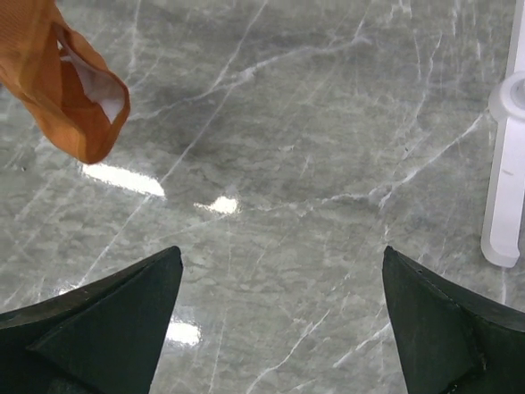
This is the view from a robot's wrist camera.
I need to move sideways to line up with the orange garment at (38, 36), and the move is 13.4 cm to the left.
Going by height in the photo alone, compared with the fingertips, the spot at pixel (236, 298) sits lower.
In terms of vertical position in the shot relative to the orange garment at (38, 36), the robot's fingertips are further down.
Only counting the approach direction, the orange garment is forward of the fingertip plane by 11.3 cm.
